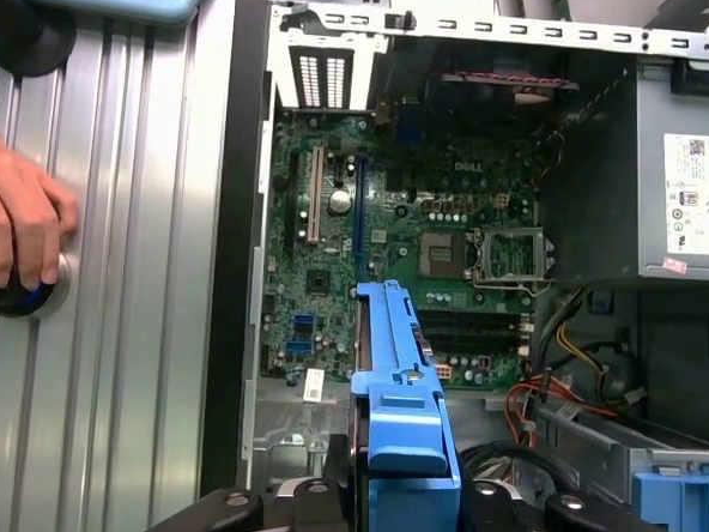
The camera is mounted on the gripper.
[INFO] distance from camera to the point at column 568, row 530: 10.1 cm
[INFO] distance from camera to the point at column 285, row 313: 41.7 cm
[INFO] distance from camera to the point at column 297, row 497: 10.4 cm
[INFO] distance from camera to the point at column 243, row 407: 26.4 cm
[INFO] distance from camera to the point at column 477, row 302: 42.5 cm
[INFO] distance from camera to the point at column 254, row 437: 29.5 cm
